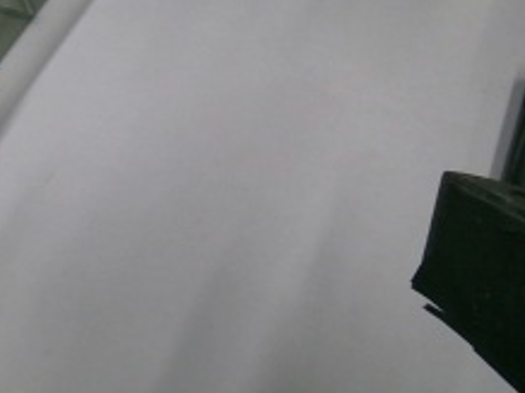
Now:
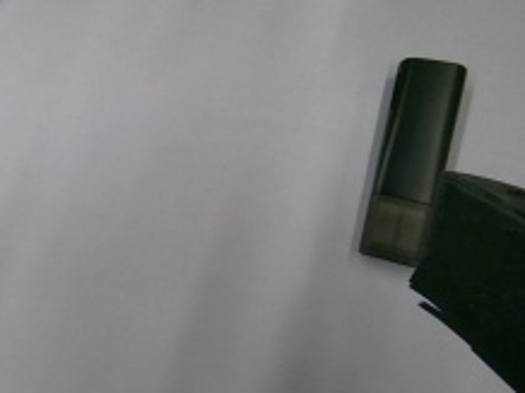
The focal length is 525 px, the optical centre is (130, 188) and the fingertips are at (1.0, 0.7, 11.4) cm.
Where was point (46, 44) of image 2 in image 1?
[159, 17]
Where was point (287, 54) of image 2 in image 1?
[413, 47]
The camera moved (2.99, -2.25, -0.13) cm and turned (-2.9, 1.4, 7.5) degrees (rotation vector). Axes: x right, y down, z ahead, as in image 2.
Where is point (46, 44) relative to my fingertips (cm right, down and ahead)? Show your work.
In image 1: (159, 17)
Lens distortion: small
Without the rotation = (159, 17) rotated by (2.9, -1.4, -7.5) degrees = (122, -14)
Disparity in x = 122 − 46 = 76 px
Pixels from centre = 122 − 130 = -8 px
Depth = (focal length × move right − pixels from centre × move ahead) / disparity = (525 × 2.99 − (-8) × (-0.13)) / 76 = (1569.75 − 1.04) / 76 = 1568.71 / 76 = 20.6 cm
Right of the camera = (x − centre x) × depth / focal length = (46 − 130) × 20.6 / 525 = -3.3 cm
Down from the camera = (y − centre y) × depth / focal length = (44 − 188) × 20.6 / 525 = -5.7 cm
From the fingertips = (right, down, depth) − fingertips = (-3.3, -5.7, 20.6) − (1.0, 0.7, 11.4) = (-4.3, -6.4, 9.2) cm
Between the fingers? no
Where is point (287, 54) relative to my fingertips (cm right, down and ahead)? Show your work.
In image 1: (413, 47)
Lens distortion: small
Without the rotation = (413, 47) rotated by (2.9, -1.4, -7.5) degrees = (379, -15)
Disparity in x = 379 − 287 = 92 px
Pixels from centre = 379 − 130 = 249 px
Depth = (focal length × move right − pixels from centre × move ahead) / disparity = (525 × 2.99 − 249 × (-0.13)) / 92 = (1569.75 − (-32.37)) / 92 = 1602.12 / 92 = 17.4 cm
Right of the camera = (x − centre x) × depth / focal length = (287 − 130) × 17.4 / 525 = 5.2 cm
Down from the camera = (y − centre y) × depth / focal length = (54 − 188) × 17.4 / 525 = -4.4 cm
From the fingertips = (right, down, depth) − fingertips = (5.2, -4.4, 17.4) − (1.0, 0.7, 11.4) = (4.2, -5.1, 6.0) cm
Between the fingers? no
